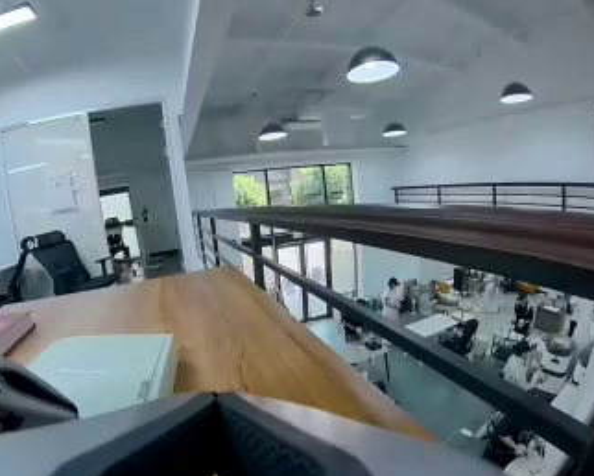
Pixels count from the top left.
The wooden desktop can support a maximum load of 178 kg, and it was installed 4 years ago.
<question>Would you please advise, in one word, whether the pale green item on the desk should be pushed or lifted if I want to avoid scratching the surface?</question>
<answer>Lifted</answer>
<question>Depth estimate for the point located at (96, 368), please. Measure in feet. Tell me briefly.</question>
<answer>Somewhere near 1.1 ft.</answer>
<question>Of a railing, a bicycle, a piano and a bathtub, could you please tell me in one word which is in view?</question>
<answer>Railing</answer>
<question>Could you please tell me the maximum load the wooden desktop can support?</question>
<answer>178 kg</answer>
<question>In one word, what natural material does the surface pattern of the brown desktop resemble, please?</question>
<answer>Wood</answer>
